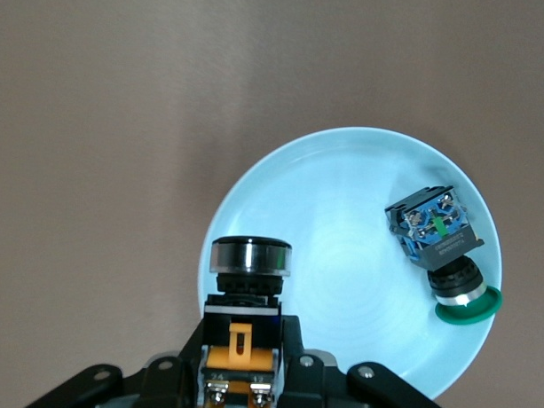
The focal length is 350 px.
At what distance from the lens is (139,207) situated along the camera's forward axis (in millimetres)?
215

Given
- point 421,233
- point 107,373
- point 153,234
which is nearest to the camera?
point 107,373

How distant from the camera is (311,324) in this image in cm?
22.4

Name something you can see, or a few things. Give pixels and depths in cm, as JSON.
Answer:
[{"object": "switch", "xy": [248, 332], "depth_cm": 12.0}, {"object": "plate", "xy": [339, 255], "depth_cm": 22.1}]

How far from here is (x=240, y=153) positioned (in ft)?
0.707

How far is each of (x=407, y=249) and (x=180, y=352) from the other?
146 mm

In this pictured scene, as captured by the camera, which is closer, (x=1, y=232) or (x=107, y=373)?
(x=107, y=373)

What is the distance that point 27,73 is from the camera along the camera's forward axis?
0.670 feet

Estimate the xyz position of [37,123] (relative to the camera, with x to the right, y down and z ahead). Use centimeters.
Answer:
(-14.3, -4.9, 20.7)

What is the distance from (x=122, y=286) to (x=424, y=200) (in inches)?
7.55

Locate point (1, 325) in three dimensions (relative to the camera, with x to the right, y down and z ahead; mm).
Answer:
(-172, 78, 216)

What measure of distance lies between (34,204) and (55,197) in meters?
0.014

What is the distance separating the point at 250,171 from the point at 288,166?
0.027 metres

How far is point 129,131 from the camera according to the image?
0.211 metres

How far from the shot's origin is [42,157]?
20.9 centimetres

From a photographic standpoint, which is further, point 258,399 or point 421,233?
point 421,233

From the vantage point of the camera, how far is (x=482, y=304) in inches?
7.90

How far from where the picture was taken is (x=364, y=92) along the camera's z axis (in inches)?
8.52
